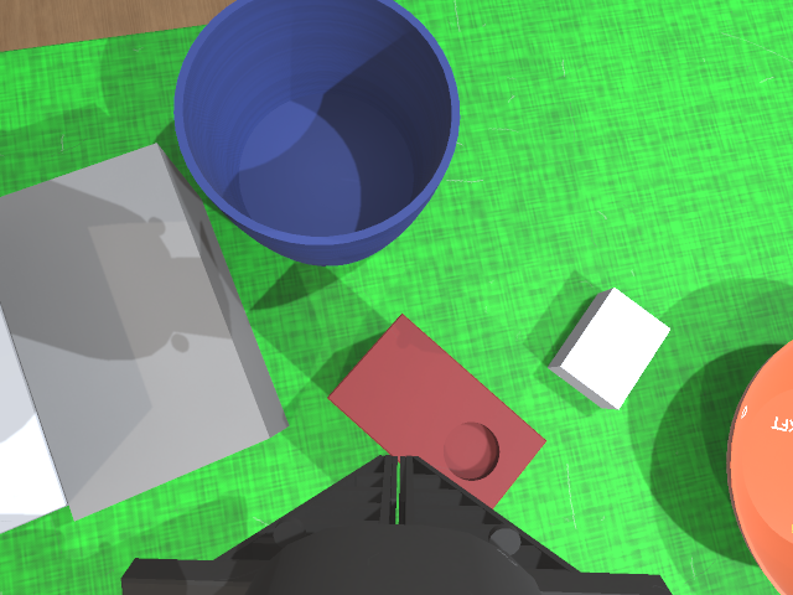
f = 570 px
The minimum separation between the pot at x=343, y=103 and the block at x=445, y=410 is 29 millimetres.
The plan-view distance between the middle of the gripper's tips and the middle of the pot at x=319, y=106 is 126 millimetres.
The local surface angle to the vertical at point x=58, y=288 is 90 degrees.
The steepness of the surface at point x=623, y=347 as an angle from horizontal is 0 degrees.
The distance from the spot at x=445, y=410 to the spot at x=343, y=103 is 164 millimetres.
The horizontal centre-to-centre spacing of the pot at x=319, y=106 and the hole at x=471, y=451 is 140 millimetres.
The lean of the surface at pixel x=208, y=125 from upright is 5 degrees.
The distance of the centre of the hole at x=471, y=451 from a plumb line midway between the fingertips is 33 millimetres.
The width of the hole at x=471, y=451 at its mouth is 21 millimetres.
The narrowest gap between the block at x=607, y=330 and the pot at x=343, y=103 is 93 millimetres.
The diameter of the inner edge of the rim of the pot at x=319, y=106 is 100 millimetres.
